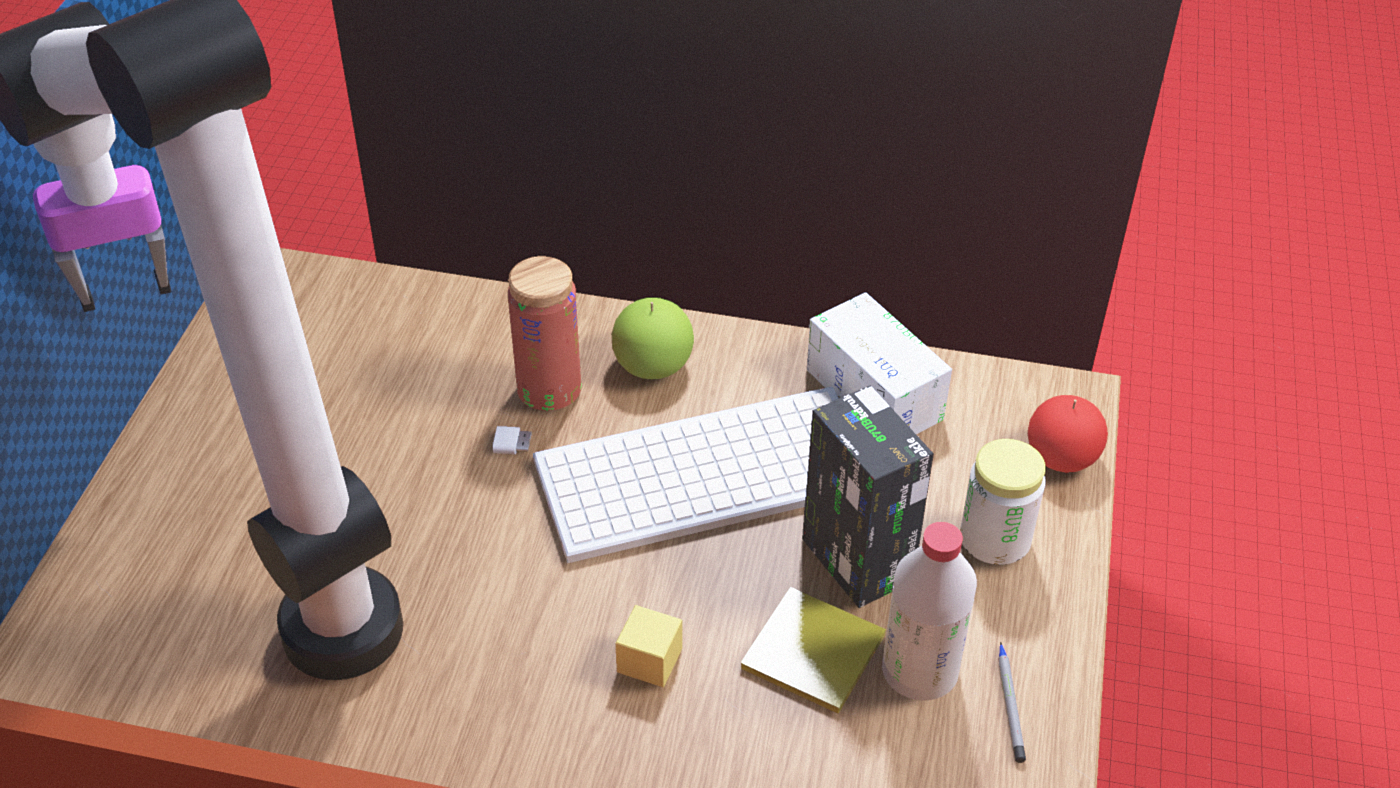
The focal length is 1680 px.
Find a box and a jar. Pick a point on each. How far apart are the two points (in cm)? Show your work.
Box: at (864, 492), depth ≈ 137.7 cm
Jar: at (1002, 501), depth ≈ 144.6 cm
Offset in the image plane ≈ 12.6 cm
Depth offset = 144.6 − 137.7 = 6.9 cm
Total distance = √(offset in the image plane² + depth offset²) = √(12.6² + 6.9²) = 14.4 cm
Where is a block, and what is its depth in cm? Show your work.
Location: (649, 646)
Edges: (637, 678), (659, 613)
Span in pixels = √((659 − 637)² + (678 − 613)²) = 69 px
True span ≈ 5.8 cm
Distance = focal length × true span ÷ span in pixels = 1680 × 5.8 ÷ 69 = 141.2 cm
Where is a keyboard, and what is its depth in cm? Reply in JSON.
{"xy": [680, 476], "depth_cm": 156.1}
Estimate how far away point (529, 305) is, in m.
1.539
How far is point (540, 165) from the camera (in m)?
2.112
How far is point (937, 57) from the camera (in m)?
1.878
